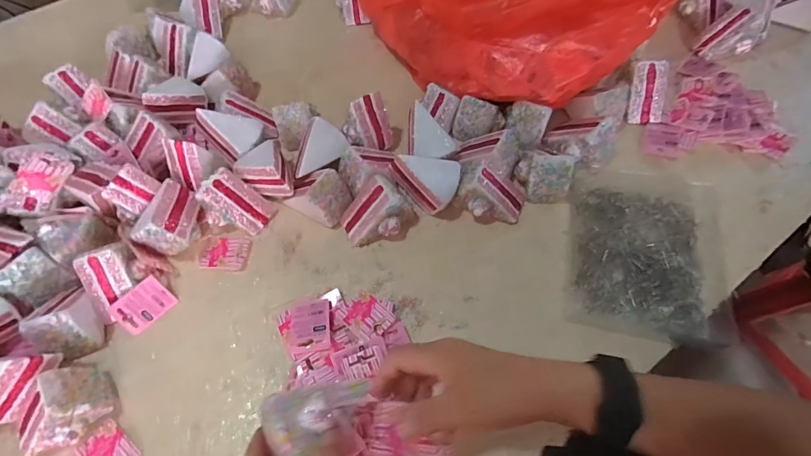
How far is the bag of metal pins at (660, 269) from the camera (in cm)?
50.9
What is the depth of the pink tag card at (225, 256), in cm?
54.0
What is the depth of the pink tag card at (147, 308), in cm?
50.1
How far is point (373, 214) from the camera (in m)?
0.497
